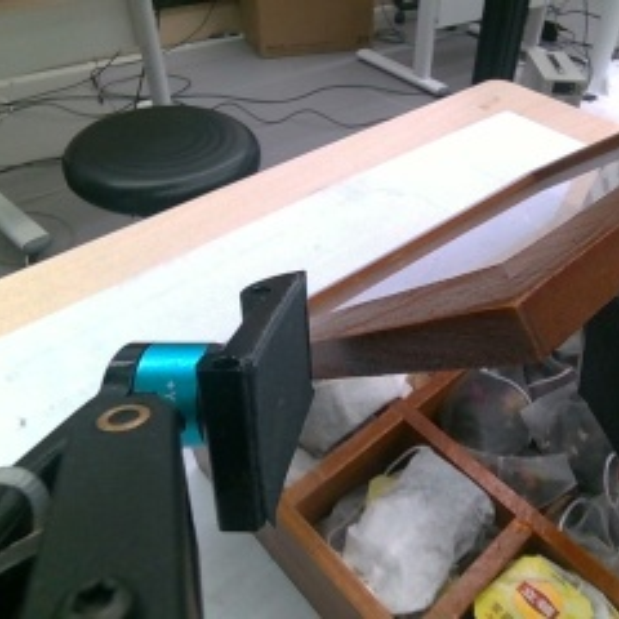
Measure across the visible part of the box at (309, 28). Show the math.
True span ≈ 55.2 cm
Endpoints: (243, 28), (372, 28)
Apparent span = 372 − 243 = 129 px
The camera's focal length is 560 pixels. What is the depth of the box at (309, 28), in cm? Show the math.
Depth = focal length × true span / apparent span = 560 × 55.2 / 129 = 239.6 cm
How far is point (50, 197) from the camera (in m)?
1.531
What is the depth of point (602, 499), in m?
0.215
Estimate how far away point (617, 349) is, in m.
0.095
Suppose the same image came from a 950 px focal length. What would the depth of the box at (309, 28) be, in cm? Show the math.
Depth = focal length × true span / apparent span = 950 × 55.2 / 129 = 406.5 cm
